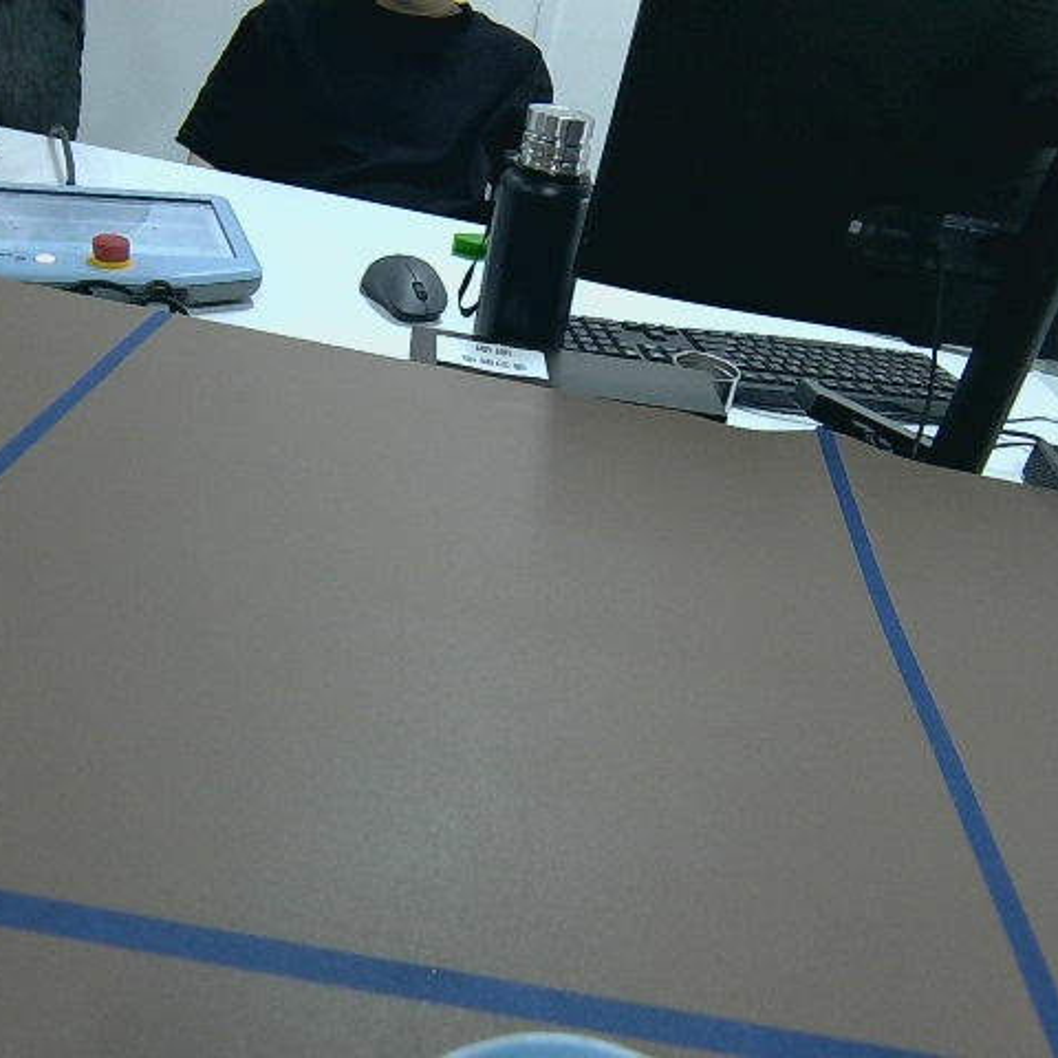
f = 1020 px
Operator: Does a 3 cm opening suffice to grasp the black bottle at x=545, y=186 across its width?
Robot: no
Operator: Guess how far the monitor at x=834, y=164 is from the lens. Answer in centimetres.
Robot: Its depth is about 64.6 cm.
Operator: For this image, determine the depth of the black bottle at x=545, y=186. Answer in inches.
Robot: Approximately 27.1 in.
